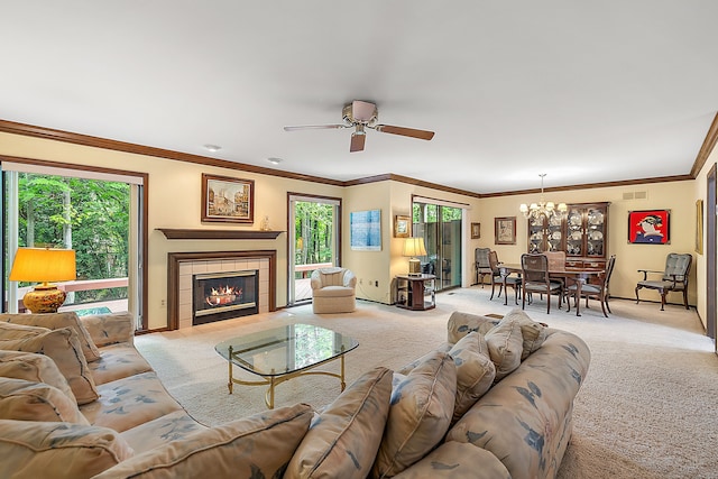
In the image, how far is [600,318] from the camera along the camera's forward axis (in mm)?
5285

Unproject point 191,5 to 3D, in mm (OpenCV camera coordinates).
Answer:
(-847, -1184, 1750)

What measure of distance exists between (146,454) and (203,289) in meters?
4.61

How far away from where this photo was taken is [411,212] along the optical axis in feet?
21.9

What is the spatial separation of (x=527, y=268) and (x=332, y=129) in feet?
13.6

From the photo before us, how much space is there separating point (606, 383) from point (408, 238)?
3802 millimetres

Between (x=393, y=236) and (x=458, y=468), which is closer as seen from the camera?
(x=458, y=468)

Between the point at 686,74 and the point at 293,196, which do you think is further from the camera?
the point at 293,196

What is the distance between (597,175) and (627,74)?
4.47 meters

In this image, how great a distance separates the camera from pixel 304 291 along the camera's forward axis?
687cm

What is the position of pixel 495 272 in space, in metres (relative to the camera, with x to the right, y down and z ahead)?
(2.70, 0.65, 6.87)

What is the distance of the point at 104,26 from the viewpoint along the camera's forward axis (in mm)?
1931

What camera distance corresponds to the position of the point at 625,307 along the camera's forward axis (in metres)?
5.99

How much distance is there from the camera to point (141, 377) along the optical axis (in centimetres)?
198

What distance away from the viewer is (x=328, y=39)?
2045 mm

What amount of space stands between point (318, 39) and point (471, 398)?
204 cm

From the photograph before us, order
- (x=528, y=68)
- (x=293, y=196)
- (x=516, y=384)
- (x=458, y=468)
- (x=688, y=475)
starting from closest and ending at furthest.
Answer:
1. (x=458, y=468)
2. (x=516, y=384)
3. (x=688, y=475)
4. (x=528, y=68)
5. (x=293, y=196)

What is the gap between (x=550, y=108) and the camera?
3047 millimetres

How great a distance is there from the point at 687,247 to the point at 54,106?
9.25 m

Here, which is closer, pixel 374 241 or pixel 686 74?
pixel 686 74

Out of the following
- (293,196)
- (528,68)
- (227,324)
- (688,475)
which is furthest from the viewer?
(293,196)

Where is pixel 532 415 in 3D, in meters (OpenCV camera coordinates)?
(0.63, 0.64, 1.25)

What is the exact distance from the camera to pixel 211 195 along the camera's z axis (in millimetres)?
5066
